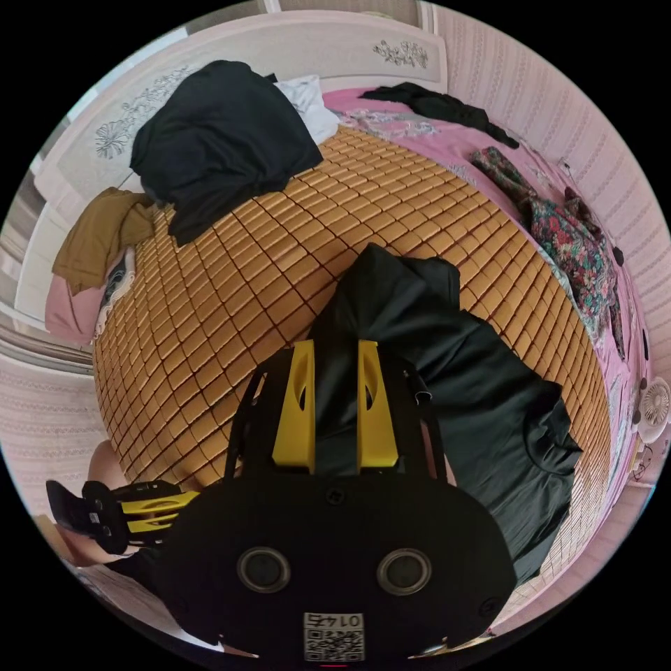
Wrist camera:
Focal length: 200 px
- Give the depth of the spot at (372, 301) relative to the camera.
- 15.7 centimetres from the camera.
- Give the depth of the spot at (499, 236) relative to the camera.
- 20.6 centimetres from the camera.
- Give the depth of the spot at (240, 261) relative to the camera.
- 22.2 centimetres from the camera.
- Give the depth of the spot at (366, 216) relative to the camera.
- 22.2 centimetres from the camera.
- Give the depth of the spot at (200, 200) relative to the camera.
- 21.9 centimetres from the camera.
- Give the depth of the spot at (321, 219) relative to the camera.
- 22.7 centimetres from the camera.
